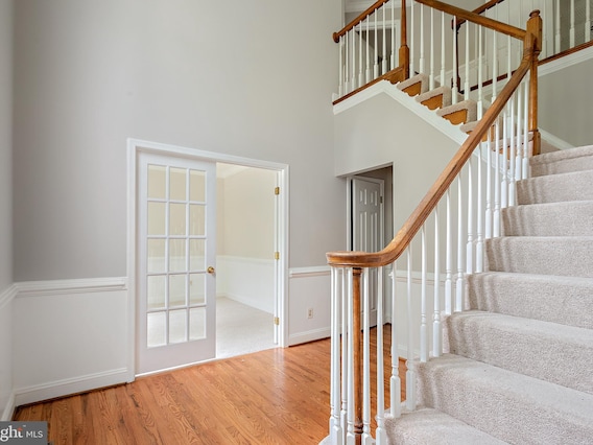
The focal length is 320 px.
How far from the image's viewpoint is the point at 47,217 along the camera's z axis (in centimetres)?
255

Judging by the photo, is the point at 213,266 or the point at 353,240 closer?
the point at 213,266

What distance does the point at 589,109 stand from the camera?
284 cm

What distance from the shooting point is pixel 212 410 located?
2.32 metres

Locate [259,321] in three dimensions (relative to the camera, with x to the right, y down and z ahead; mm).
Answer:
(-533, 1445, 4717)

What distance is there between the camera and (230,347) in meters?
3.62

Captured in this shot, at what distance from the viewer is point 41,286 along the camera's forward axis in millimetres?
2523

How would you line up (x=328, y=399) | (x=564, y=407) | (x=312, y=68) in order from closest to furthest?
1. (x=564, y=407)
2. (x=328, y=399)
3. (x=312, y=68)

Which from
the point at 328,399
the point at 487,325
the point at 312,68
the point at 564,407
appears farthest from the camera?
the point at 312,68

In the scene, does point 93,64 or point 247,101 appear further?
point 247,101

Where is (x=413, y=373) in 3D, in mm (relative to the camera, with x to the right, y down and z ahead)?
(552, 707, 1480)

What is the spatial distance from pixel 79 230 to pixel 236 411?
73.7 inches

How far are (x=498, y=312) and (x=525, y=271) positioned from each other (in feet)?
1.02

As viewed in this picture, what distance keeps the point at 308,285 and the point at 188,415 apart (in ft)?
6.31

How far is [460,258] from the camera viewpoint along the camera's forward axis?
1735mm

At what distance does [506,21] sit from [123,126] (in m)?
4.21

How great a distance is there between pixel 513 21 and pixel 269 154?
3.09m

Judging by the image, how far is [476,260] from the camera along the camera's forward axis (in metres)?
1.84

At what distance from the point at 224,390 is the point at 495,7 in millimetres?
4862

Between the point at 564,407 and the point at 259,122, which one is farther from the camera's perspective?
the point at 259,122

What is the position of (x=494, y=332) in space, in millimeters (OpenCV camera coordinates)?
(918, 510, 1448)

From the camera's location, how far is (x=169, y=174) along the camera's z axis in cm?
310

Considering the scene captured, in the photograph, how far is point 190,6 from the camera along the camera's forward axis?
3192mm
